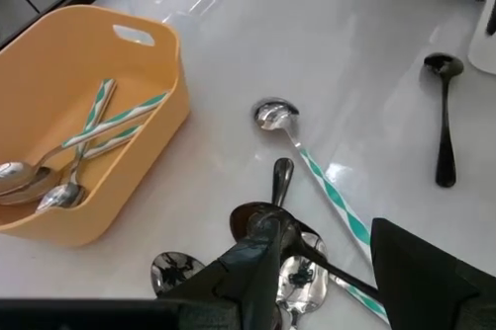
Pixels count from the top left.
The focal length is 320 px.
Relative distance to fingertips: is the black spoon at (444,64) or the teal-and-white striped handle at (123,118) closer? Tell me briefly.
The closer one is the teal-and-white striped handle.
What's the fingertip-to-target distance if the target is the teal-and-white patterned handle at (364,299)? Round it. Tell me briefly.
Something like 15 cm.
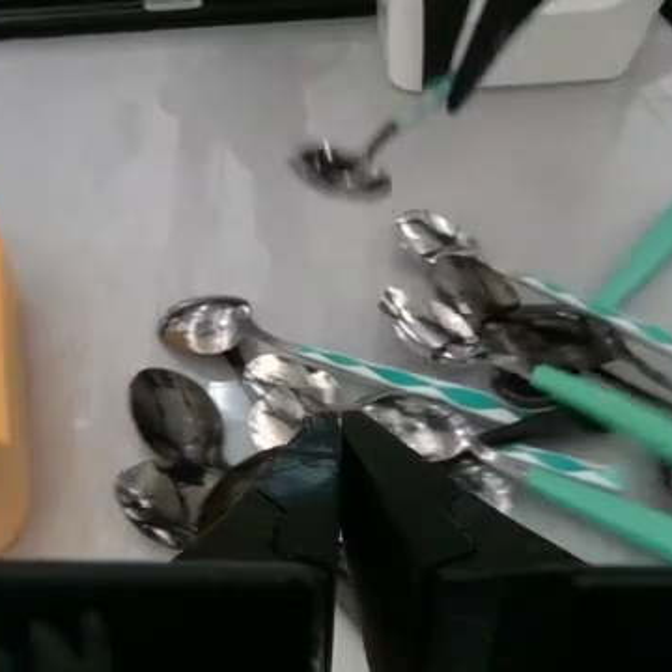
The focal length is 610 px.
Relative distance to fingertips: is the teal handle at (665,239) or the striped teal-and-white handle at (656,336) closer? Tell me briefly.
The closer one is the striped teal-and-white handle.
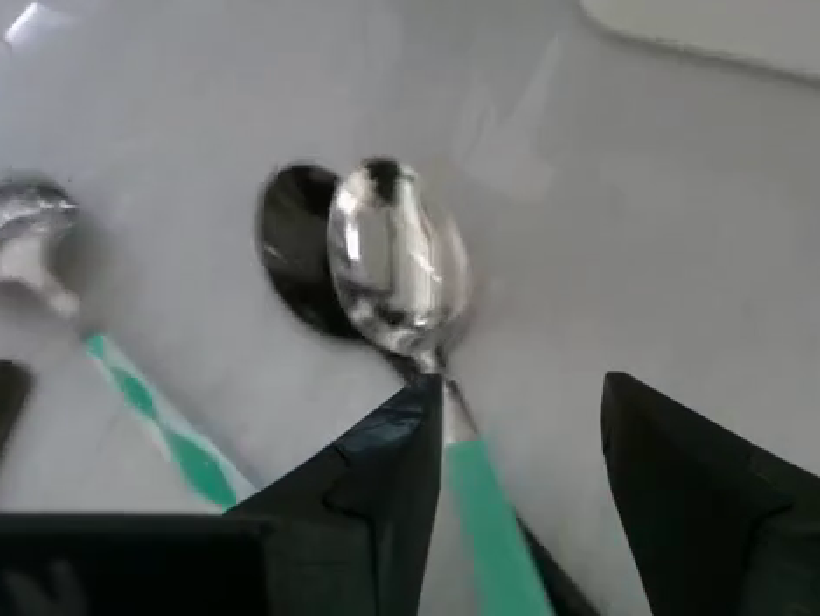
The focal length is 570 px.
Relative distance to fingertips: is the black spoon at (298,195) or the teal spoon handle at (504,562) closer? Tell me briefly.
The closer one is the teal spoon handle.
